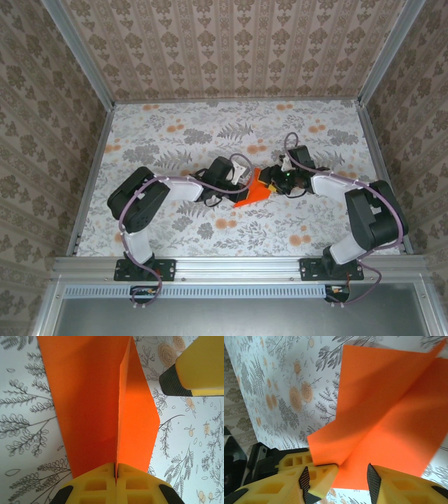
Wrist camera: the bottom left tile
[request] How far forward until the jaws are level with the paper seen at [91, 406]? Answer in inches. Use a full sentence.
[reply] The paper seen at [91, 406] lies ahead of the gripper tips, along the gripper axis, by 1.4 in.
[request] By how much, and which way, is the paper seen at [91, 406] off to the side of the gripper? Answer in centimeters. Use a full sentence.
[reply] Centering the tool tip on the paper seen at [91, 406] calls for a sideways translation of 1.9 cm to the left.
